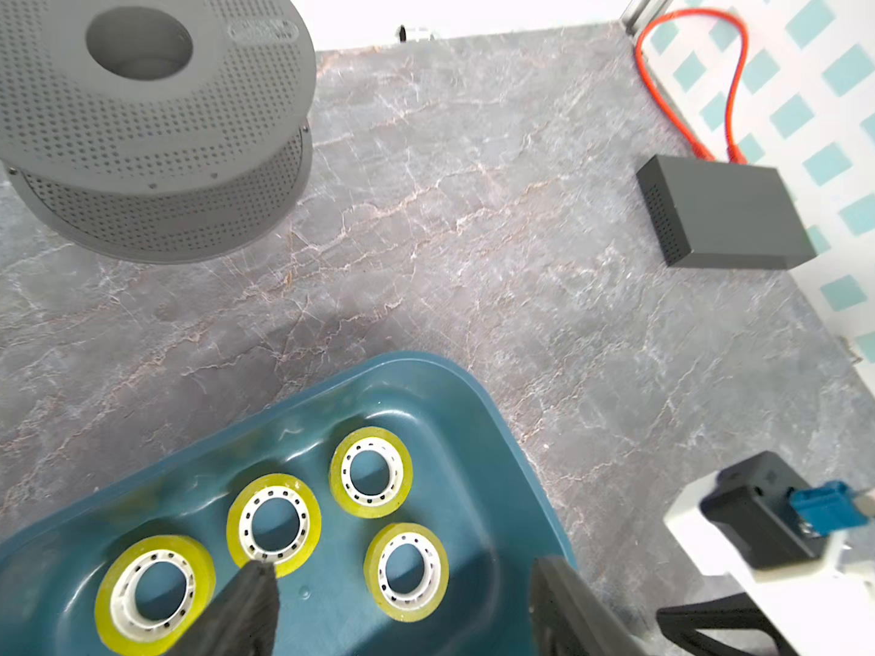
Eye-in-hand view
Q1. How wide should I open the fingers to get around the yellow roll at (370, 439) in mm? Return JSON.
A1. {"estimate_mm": 48}

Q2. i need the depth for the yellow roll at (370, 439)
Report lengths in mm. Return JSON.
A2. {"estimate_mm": 243}

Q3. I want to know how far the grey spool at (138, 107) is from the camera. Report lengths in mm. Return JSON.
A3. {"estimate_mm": 219}

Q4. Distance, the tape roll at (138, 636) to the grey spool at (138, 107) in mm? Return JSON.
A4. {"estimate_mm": 249}

